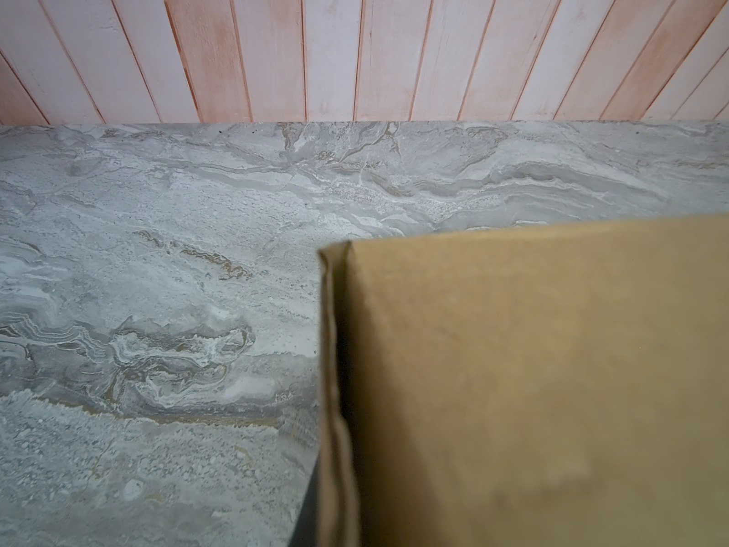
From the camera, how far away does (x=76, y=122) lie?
1.204ft

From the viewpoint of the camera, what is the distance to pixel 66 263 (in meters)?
0.247

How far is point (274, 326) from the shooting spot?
0.234m

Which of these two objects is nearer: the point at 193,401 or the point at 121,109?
the point at 193,401

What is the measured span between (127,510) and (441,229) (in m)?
0.309

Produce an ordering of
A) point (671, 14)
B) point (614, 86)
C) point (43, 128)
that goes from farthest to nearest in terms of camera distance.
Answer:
point (614, 86), point (671, 14), point (43, 128)

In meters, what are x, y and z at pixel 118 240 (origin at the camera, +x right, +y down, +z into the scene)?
(-0.227, -0.029, 0.266)

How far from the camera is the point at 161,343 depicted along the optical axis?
0.713 feet

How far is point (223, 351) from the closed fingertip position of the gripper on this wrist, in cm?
16.0

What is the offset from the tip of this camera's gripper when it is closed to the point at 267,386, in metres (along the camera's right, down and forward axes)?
(-0.060, 0.021, 0.116)

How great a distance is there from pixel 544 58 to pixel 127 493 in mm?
571

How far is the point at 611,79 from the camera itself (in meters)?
0.442

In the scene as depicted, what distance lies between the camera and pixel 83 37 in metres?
0.311

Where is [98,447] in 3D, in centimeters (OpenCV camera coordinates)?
(-16.6, 10.1, 17.6)

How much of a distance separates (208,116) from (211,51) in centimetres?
7.1

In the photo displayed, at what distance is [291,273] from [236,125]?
236 mm

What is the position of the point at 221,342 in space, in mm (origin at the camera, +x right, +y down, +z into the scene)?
(-109, 49, 223)

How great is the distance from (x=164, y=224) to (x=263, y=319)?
14.4cm

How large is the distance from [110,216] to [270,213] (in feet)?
0.505

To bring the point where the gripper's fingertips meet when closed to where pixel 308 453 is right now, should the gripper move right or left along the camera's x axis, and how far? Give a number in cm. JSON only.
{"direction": "left", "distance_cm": 2.8}

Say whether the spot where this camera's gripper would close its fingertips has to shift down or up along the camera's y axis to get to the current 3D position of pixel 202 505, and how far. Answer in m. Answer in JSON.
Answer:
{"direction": "down", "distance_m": 0.072}

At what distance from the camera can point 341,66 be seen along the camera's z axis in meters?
0.375

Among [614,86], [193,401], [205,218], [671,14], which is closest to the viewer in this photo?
[193,401]

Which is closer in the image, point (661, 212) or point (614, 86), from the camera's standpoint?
point (661, 212)

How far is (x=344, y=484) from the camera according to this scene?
0.244ft

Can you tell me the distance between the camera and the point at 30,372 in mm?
195

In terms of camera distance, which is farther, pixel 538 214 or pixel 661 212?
pixel 661 212
